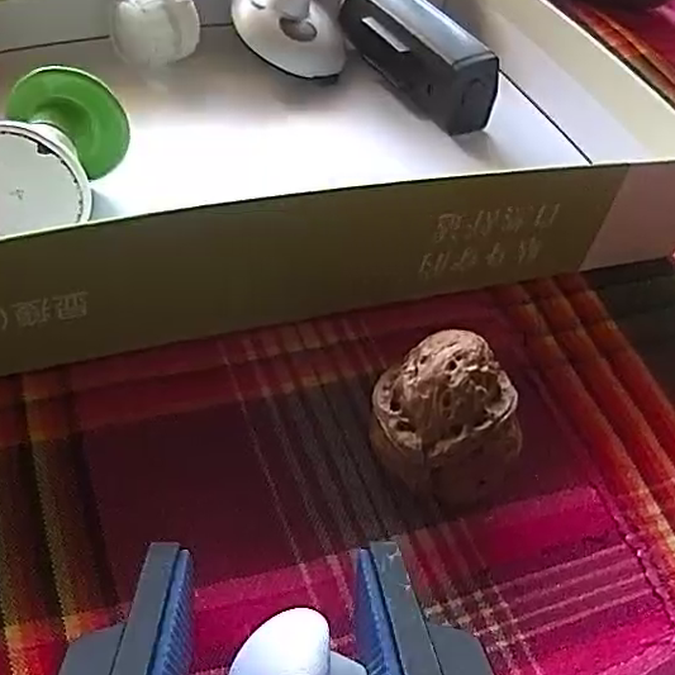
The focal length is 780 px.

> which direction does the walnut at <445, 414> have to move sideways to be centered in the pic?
left
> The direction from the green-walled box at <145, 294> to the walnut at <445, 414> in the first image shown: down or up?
down
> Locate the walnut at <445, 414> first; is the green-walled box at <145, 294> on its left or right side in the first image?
left
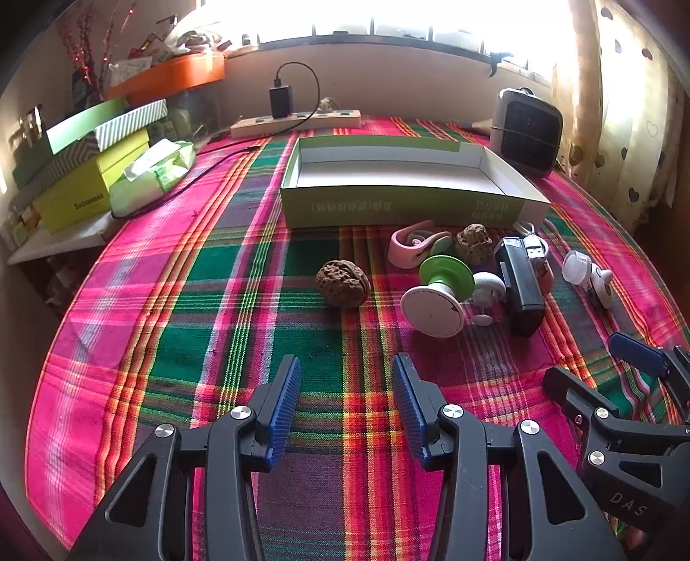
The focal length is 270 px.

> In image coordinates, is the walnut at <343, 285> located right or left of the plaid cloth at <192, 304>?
right
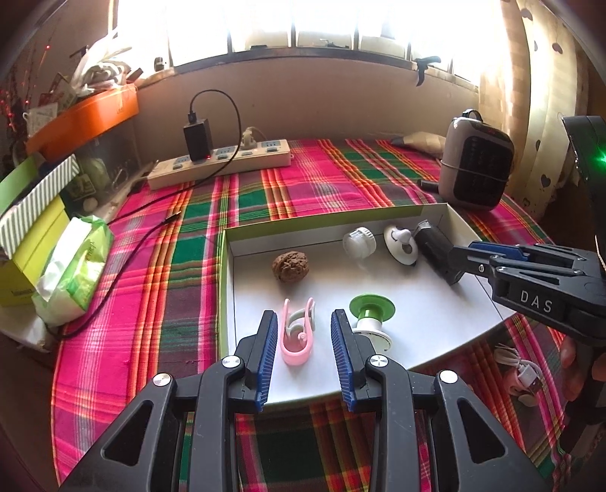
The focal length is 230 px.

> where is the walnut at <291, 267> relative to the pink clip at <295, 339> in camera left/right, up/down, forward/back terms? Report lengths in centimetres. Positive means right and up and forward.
-0.4, 4.6, 3.3
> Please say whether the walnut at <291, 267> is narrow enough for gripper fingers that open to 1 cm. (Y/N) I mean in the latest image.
N.
